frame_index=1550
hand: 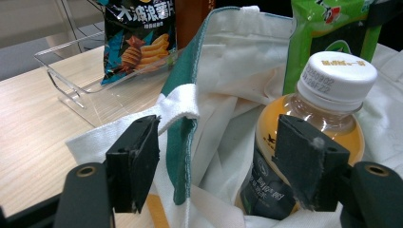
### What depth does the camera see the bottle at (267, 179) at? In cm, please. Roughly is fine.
~14 cm.

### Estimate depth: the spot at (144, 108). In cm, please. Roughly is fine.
~33 cm.

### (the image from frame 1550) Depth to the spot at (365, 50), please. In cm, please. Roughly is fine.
~19 cm.

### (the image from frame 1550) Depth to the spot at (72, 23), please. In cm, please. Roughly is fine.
~142 cm.

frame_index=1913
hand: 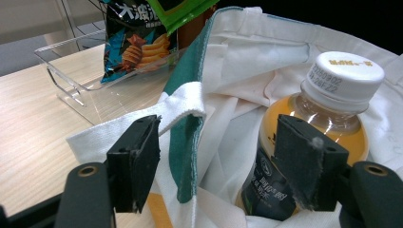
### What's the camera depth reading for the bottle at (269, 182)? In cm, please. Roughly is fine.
~14 cm.

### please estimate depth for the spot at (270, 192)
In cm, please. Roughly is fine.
~14 cm.

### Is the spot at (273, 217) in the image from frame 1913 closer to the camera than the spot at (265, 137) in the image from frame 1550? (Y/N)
N.

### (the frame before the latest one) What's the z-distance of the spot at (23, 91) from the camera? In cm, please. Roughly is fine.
~36 cm.

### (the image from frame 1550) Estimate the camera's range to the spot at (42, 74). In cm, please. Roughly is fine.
~40 cm.

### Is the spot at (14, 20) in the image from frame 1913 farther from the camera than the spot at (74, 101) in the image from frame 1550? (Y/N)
Y.

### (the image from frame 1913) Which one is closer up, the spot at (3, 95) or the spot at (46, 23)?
The spot at (3, 95).

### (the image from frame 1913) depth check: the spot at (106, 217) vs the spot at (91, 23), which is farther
The spot at (91, 23).

